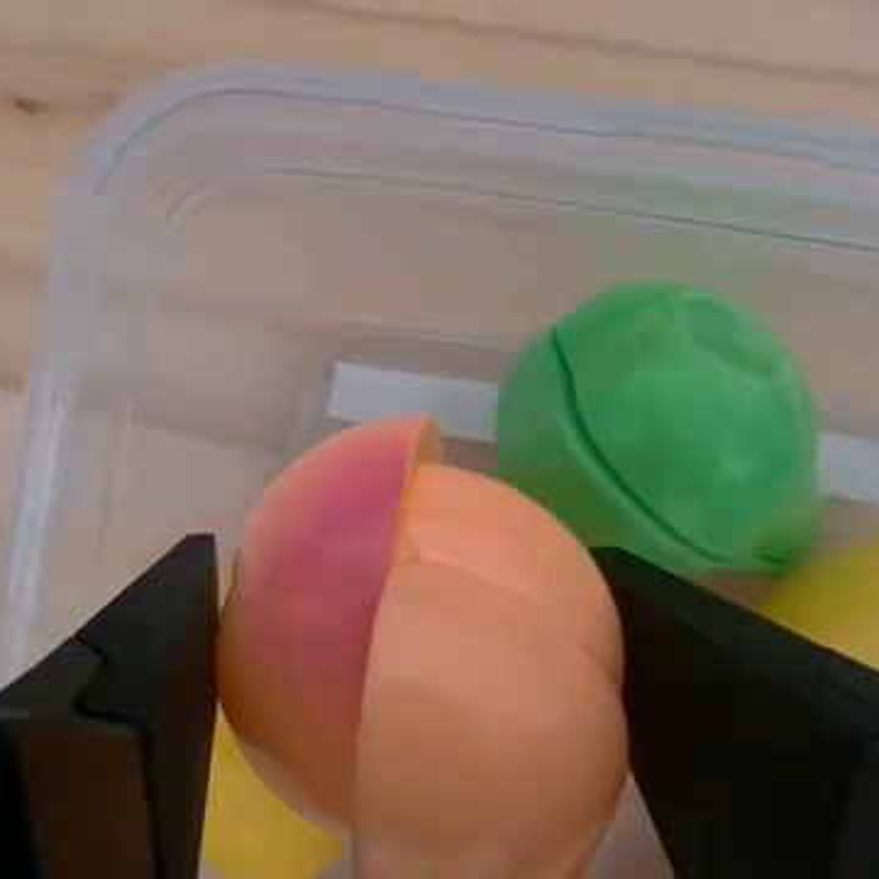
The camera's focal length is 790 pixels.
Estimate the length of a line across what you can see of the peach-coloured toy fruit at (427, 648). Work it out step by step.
True span ≈ 4.5 cm
Edge pixels: (218, 648), (621, 648)
Span in pixels = 621 − 218 = 403 px
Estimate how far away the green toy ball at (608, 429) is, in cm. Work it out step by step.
True span ≈ 5.2 cm
Edge pixels: (496, 429), (816, 429)
Span in pixels = 816 − 496 = 320 px
Distance = focal length × true span ÷ span in pixels = 790 × 5.2 ÷ 320 = 12.8 cm
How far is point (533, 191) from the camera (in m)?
0.165
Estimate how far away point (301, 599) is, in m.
0.082
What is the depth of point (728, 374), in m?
0.125
